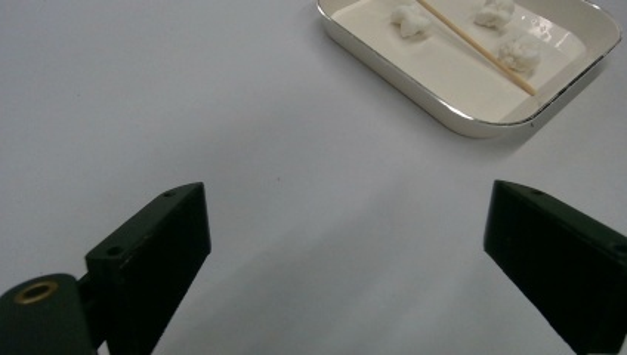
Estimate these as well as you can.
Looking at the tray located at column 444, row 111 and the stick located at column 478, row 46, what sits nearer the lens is the tray.
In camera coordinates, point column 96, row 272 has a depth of 0.058 m.
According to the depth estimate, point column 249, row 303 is 0.124 m from the camera.
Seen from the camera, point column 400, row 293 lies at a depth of 0.128 m.
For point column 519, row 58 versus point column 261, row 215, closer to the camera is point column 261, row 215.
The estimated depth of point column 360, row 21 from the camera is 0.218 m.
